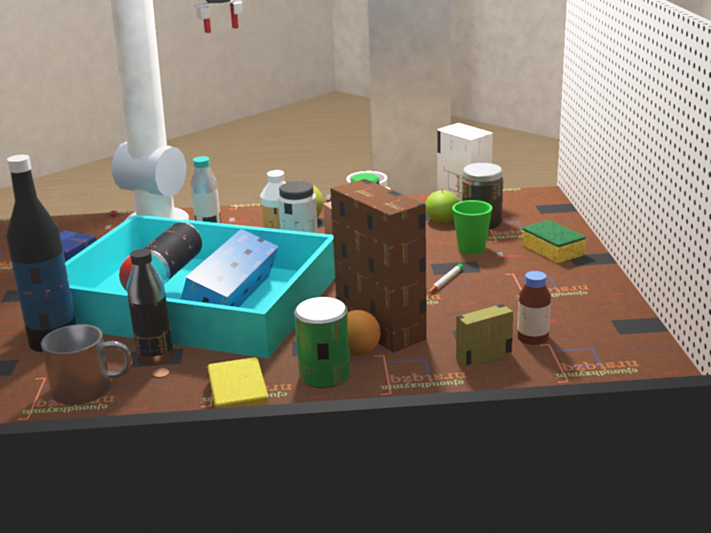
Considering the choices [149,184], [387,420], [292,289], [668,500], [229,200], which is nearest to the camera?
[387,420]

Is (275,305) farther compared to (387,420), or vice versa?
(275,305)

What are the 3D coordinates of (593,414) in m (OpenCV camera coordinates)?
(0.243, 0.151, 0.975)

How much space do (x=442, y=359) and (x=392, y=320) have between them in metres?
0.093

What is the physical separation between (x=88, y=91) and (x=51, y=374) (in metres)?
3.524

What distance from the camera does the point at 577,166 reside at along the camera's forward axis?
1.892m

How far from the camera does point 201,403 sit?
132.2 centimetres

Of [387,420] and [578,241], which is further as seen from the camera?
[578,241]

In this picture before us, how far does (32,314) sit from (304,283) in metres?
0.417

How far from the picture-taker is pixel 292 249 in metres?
1.681

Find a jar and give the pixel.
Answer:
[484,188]

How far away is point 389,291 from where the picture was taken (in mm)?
1387

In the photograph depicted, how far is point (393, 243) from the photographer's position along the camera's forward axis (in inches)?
53.29

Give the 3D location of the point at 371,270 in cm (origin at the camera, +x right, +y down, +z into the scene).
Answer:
(2.4, 0.6, 141.1)

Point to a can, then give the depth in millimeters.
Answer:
(175, 249), 1549 millimeters

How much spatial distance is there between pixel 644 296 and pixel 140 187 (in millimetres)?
931

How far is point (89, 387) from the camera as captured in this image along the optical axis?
1.326 metres

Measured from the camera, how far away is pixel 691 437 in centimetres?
99.5

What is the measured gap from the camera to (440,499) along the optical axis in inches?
39.67
